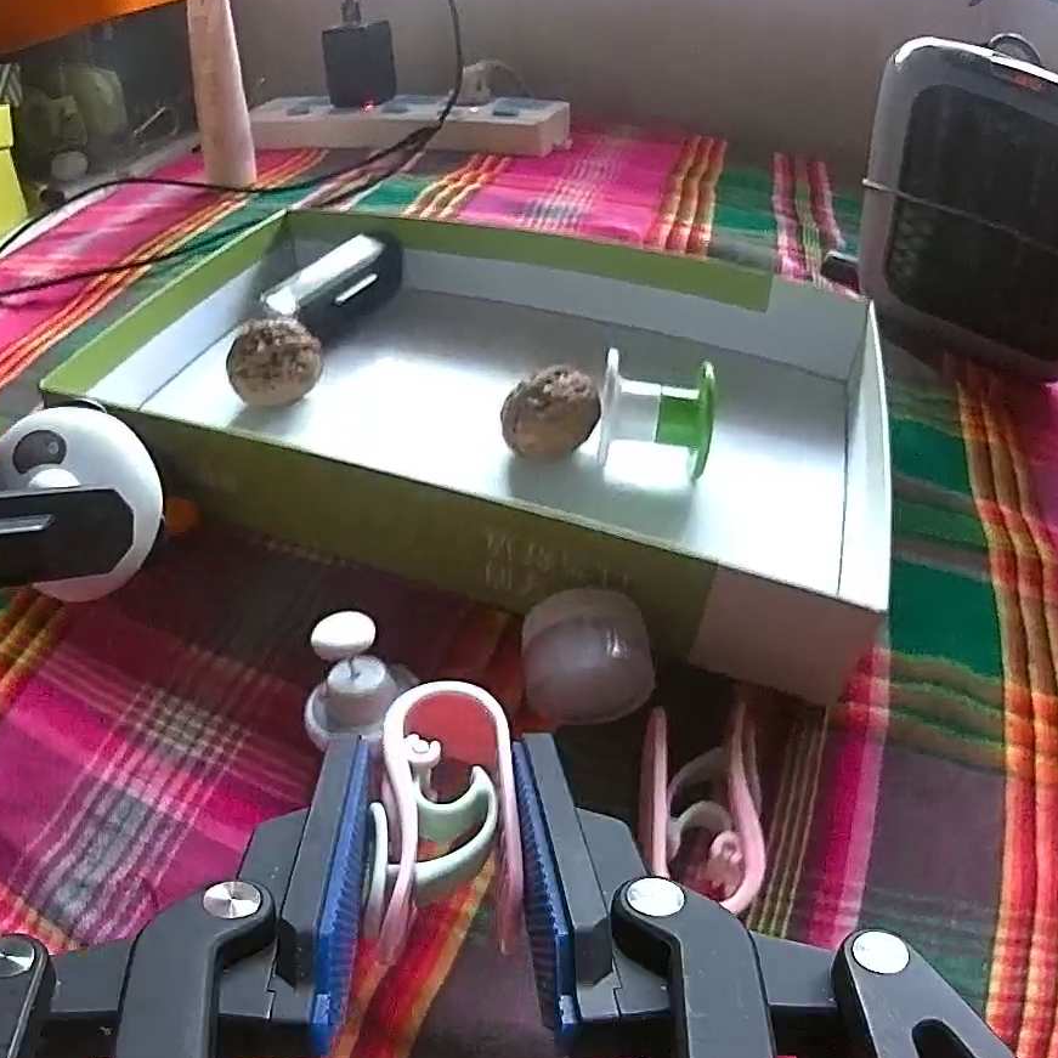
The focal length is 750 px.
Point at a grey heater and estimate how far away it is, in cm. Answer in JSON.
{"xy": [991, 204], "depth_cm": 20.2}
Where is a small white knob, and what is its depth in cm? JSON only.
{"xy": [348, 678], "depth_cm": 14.9}
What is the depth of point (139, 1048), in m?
0.054
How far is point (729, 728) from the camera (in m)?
0.146
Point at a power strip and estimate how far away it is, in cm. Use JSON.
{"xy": [414, 119], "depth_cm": 44.3}
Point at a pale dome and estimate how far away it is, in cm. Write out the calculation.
Location: (587, 654)
Opposite edges: (580, 587), (594, 724)
Apparent size = sqrt((594 - 580)^2 + (724 - 587)^2) = 138 px
True size: about 2.9 cm
Depth = focal length * true size / apparent size = 750 * 2.9 / 138 = 15.8 cm
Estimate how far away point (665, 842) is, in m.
0.124
